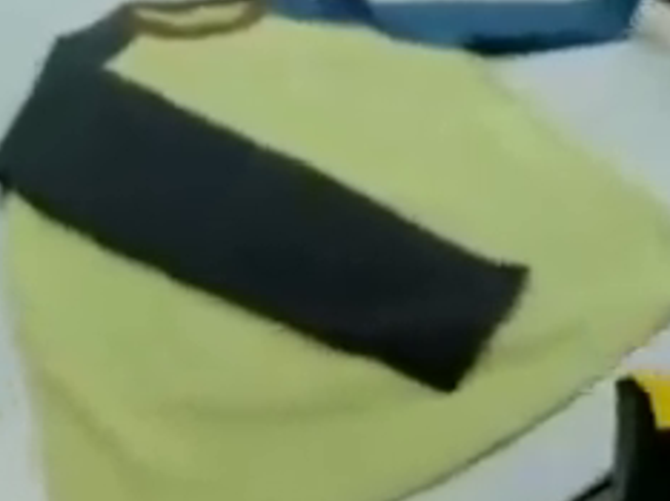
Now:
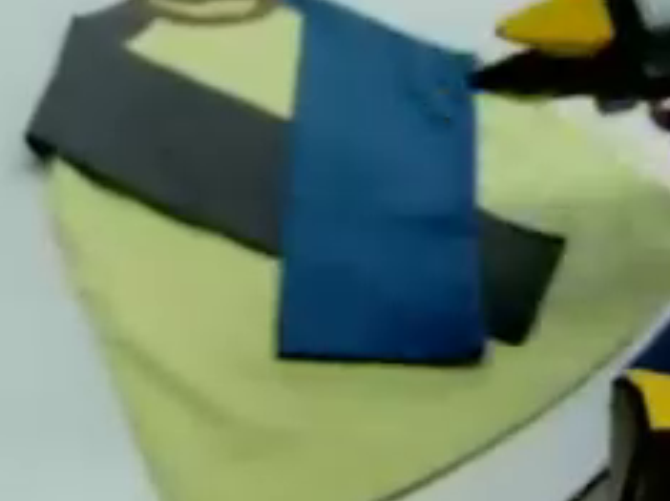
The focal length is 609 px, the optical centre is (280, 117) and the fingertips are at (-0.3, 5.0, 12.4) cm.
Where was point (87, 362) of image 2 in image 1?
[18, 399]
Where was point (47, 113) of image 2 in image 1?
[11, 144]
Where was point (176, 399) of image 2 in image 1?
[94, 438]
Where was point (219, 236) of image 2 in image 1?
[159, 270]
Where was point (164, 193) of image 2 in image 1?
[111, 226]
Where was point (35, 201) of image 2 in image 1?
out of view
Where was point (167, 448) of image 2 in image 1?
[82, 481]
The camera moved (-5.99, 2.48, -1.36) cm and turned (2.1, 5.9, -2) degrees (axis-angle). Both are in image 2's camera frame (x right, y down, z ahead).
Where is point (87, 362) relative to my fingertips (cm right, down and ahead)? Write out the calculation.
Same point in image 1: (18, 399)
Lens distortion: too large to triangulate
Estimated depth ≈ 21.4 cm
Right of the camera ≈ -7.5 cm
Down from the camera ≈ 9.5 cm
Offset = (right, down, depth) − fingertips = (-7.5, 9.5, 21.4) − (-0.3, 5.0, 12.4) = (-7.2, 4.5, 9.0) cm
Would the fingertips close on that exact spot? no
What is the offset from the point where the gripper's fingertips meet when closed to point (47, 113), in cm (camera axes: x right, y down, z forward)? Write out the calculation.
Same point in image 1: (11, 144)
Lens distortion: too large to triangulate
Estimated depth ≈ 33.4 cm
Right of the camera ≈ -13.5 cm
Down from the camera ≈ -0.2 cm
Offset = (right, down, depth) − fingertips = (-13.5, -0.2, 33.4) − (-0.3, 5.0, 12.4) = (-13.2, -5.2, 21.0) cm
Would the fingertips close on that exact spot? no
